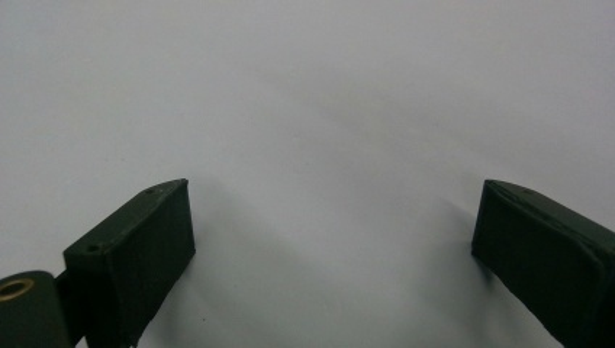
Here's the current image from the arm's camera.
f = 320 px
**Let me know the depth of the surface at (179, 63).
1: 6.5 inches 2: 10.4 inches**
1

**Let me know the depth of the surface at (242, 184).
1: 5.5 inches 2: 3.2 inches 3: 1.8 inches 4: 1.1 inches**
1

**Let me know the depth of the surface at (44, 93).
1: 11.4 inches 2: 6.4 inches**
2

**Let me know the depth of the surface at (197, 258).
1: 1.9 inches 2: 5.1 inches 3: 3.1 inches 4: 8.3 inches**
2

